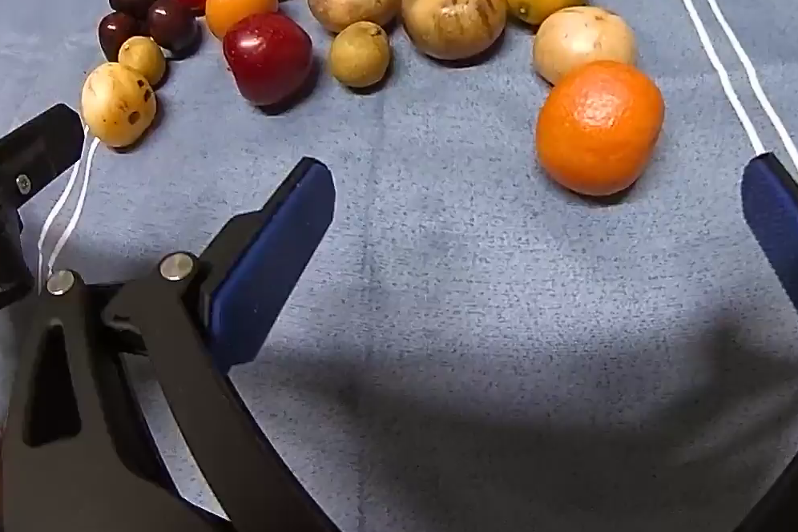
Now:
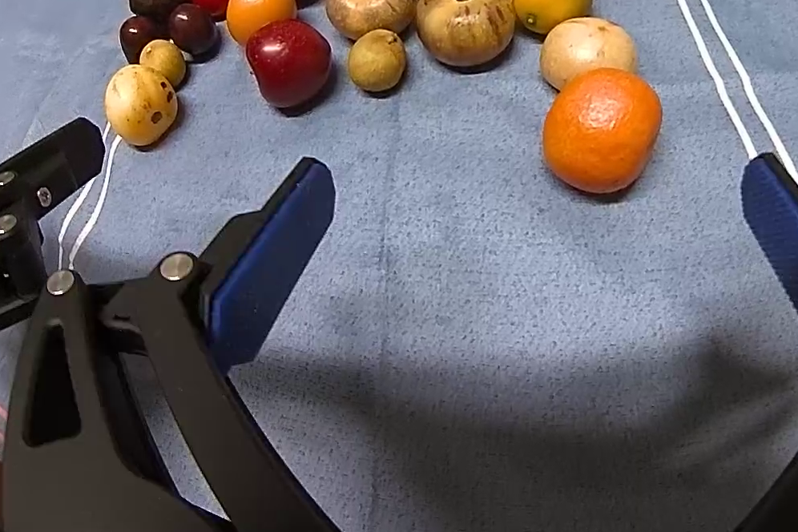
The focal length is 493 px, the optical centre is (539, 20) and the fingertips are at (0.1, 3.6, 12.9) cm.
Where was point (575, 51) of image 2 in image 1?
[570, 42]
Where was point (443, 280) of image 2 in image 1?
[430, 289]
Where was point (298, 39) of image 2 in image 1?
[276, 33]
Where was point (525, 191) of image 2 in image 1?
[518, 193]
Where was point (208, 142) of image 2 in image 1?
[186, 141]
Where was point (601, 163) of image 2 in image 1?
[599, 163]
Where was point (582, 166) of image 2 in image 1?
[579, 166]
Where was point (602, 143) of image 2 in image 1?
[600, 142]
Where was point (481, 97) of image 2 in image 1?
[471, 92]
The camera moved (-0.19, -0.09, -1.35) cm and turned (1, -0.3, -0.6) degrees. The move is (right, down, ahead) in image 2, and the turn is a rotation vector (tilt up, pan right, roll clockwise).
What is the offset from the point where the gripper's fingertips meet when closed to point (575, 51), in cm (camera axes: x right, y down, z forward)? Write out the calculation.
Match in image 1: (570, 42)
Lens distortion: small
With the camera's turn undone = (570, 42) rotated by (-1, 0.3, 0.6) degrees = (572, 51)
Shift in x = 572 - 575 = -3 px, too small to triangulate
Depth by eye ≈ 19.9 cm
Right of the camera = (x - centre x) * depth / focal length = (575 - 539) * 19.9 / 493 = 1.5 cm
Down from the camera = (y - centre y) * depth / focal length = (51 - 20) * 19.9 / 493 = 1.3 cm
Offset = (right, down, depth) - fingertips = (1.5, 1.3, 19.9) - (0.1, 3.6, 12.9) = (1.4, -2.3, 7.0) cm
If I closed now, would that point be between the fingertips? no
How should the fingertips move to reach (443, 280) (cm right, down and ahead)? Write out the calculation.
Match in image 1: (430, 289)
Lens distortion: too large to triangulate
Depth by eye ≈ 15.0 cm
Right of the camera ≈ -3.3 cm
Down from the camera ≈ 8.9 cm
Offset = (right, down, depth) - fingertips = (-3.3, 8.9, 15.0) - (0.1, 3.6, 12.9) = (-3.4, 5.3, 2.1) cm
If I closed now, would that point be between the fingertips? no
